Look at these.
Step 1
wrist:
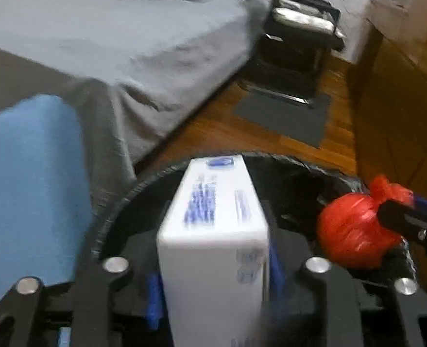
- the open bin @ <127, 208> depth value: 11.3 inches
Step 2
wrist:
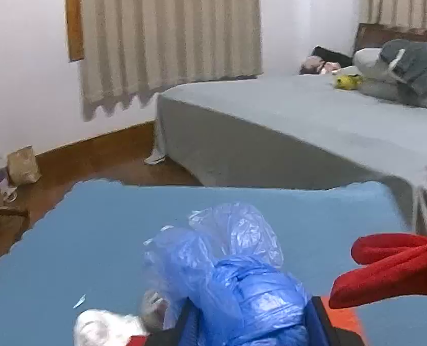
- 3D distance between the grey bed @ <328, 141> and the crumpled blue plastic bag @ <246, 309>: 35.7 inches
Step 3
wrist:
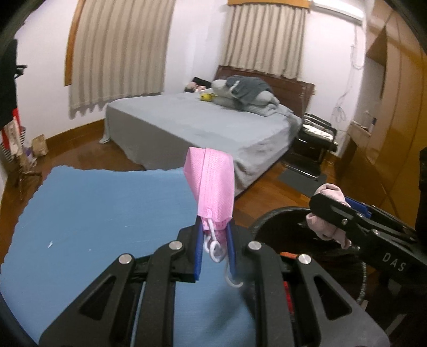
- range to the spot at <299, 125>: 78.8 inches
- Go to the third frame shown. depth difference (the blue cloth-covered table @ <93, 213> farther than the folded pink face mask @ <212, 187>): 7.4 inches
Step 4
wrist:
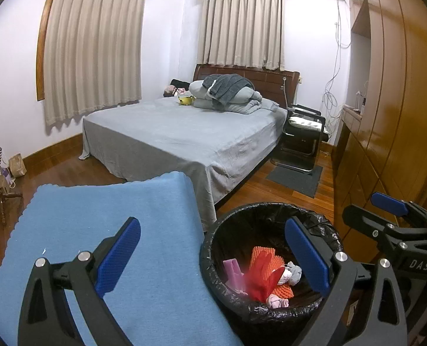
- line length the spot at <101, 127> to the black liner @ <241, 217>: 58.9 inches
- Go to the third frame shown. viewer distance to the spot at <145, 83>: 84.2 inches
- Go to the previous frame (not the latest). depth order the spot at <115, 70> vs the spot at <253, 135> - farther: the spot at <115, 70>
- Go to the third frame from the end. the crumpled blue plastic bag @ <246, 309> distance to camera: 4.2 inches
